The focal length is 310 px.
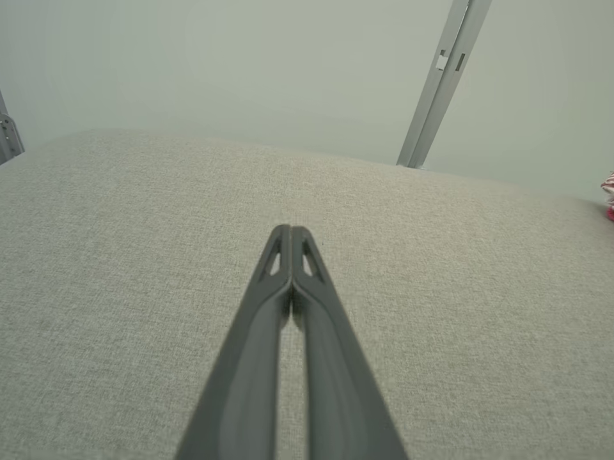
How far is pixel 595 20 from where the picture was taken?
56.7 cm

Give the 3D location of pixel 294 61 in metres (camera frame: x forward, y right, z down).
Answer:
(0.598, -0.024, -0.330)

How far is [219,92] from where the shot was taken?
0.624 m

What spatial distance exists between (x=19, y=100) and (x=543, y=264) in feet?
3.077

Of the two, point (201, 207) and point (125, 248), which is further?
point (201, 207)

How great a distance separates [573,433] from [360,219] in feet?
0.674

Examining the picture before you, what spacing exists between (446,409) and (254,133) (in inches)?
24.56

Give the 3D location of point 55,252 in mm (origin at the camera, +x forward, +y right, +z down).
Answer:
(215, -187, 17)

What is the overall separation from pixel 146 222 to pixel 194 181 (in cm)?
7.8

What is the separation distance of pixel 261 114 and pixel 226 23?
0.593 ft

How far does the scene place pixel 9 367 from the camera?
0.153m

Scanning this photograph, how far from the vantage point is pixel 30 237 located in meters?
0.221

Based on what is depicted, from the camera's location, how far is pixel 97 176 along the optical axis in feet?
0.983

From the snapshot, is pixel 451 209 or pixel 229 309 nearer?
pixel 229 309

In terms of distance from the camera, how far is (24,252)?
0.210 meters

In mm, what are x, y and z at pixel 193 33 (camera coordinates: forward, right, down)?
(551, -211, -369)

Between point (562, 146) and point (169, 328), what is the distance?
876mm

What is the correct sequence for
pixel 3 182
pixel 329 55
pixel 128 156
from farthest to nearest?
pixel 329 55 > pixel 128 156 > pixel 3 182

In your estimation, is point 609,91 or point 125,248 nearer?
point 125,248

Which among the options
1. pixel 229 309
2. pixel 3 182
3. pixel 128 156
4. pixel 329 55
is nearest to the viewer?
pixel 229 309

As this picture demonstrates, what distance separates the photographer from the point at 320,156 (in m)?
0.440

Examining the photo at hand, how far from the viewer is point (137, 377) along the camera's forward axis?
0.165 meters

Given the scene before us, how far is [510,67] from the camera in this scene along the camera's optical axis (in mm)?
618
